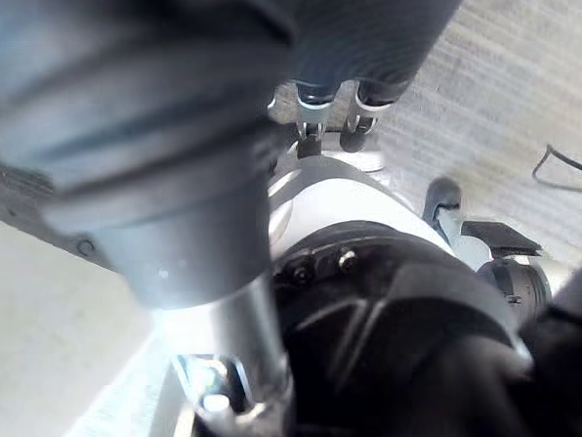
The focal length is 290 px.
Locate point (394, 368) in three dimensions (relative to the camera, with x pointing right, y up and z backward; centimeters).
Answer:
(2.8, -4.0, -8.0)

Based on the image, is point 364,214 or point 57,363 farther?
point 57,363

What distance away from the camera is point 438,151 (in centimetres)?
57.9

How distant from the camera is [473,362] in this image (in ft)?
0.235

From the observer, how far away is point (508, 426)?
0.062m

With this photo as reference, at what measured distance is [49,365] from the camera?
0.439 meters

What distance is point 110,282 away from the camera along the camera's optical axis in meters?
0.659

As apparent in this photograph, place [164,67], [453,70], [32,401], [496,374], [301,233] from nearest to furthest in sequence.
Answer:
[164,67]
[496,374]
[301,233]
[32,401]
[453,70]

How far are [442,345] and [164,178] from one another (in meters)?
0.079

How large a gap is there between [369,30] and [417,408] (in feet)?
0.312

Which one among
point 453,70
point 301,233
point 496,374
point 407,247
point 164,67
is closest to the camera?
point 164,67

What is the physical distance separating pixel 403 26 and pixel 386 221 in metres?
0.097

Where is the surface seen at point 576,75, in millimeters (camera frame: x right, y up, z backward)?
(496, 248, -523)

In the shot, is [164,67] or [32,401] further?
[32,401]

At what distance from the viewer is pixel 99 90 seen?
42 mm

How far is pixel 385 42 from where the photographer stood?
0.278ft

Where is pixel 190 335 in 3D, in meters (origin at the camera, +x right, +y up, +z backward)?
(-0.021, -0.025, -0.061)

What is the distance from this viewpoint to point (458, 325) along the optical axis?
81mm

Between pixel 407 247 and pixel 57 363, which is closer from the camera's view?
pixel 407 247

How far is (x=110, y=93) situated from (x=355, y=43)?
0.066 meters

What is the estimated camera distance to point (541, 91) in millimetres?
535

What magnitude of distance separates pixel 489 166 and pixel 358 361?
0.629 meters

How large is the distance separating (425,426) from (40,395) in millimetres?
551
